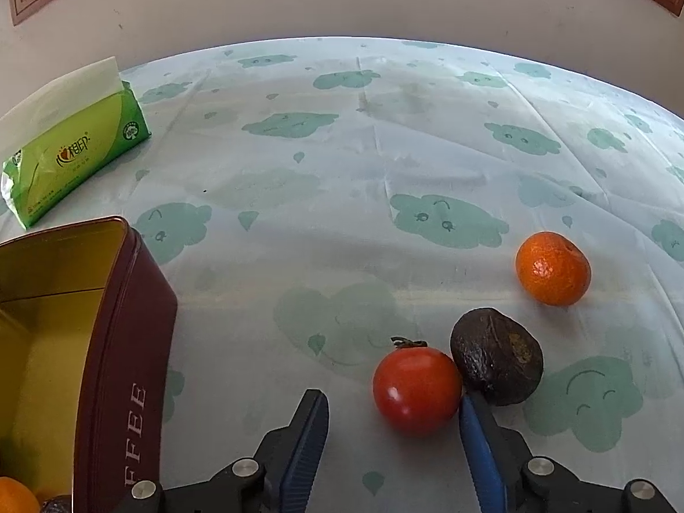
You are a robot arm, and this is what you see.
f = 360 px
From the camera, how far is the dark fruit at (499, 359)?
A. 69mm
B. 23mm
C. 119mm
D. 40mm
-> C. 119mm
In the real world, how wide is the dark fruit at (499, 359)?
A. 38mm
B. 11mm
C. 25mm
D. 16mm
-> A. 38mm
